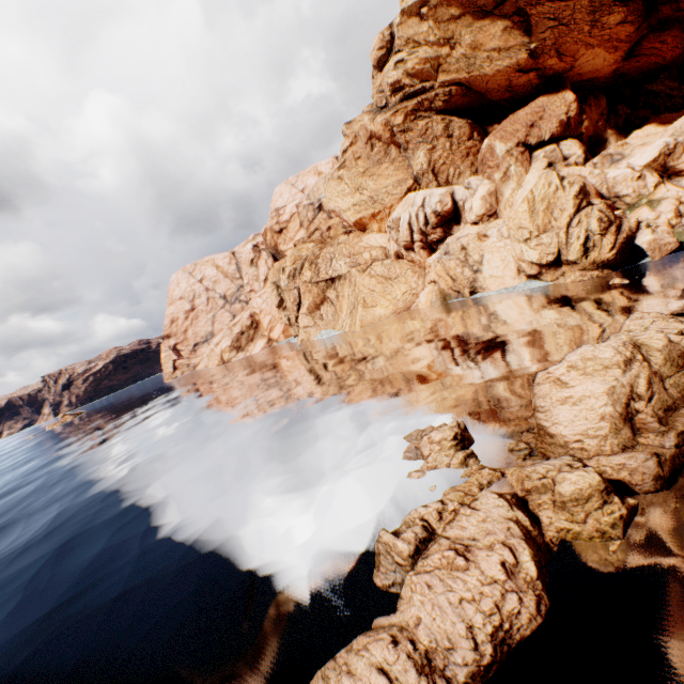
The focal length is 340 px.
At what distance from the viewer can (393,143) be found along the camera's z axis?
47.0 m

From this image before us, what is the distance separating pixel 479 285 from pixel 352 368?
688 inches

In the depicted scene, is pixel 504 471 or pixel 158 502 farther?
pixel 158 502

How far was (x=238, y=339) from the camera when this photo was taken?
69688mm

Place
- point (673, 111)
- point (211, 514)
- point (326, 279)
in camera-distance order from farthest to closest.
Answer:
1. point (326, 279)
2. point (673, 111)
3. point (211, 514)

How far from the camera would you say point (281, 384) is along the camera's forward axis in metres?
31.5

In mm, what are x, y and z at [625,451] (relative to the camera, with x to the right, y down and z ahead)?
(6524, 2519, 7863)

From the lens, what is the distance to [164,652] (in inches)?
324

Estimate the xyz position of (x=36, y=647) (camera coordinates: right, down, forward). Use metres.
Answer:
(-9.09, 9.09, 10.19)

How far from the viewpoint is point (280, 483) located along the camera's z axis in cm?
1382

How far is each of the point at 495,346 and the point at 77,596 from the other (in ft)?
69.3

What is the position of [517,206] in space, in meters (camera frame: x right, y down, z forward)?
(14.17, -10.90, 27.56)

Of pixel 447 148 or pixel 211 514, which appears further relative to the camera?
pixel 447 148

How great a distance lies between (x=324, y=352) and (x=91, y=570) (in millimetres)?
27738

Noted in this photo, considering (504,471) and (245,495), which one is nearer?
(504,471)

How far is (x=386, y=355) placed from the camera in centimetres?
2670

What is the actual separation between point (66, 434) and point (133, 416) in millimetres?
20964

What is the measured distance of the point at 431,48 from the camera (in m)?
37.2

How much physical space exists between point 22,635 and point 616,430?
18.4 m

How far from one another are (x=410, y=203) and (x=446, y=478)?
41224 mm

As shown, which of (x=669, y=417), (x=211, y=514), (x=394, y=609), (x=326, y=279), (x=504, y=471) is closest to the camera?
(x=394, y=609)

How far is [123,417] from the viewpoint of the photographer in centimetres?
5191

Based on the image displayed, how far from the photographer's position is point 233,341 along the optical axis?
229 ft
